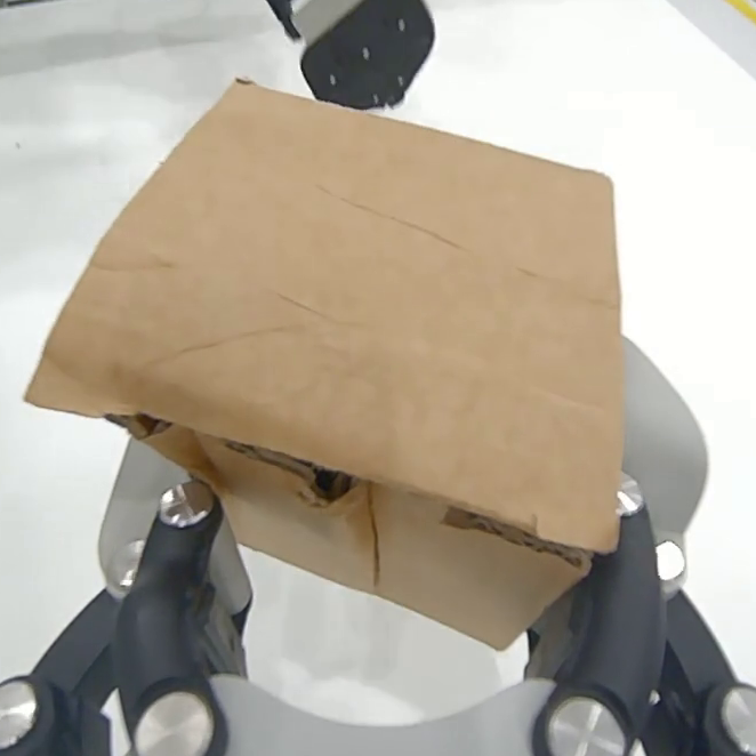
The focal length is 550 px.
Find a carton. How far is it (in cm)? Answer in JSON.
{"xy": [364, 315], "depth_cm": 8.2}
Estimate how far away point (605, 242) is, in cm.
9.5
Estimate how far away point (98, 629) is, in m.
0.080
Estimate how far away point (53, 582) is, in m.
0.208
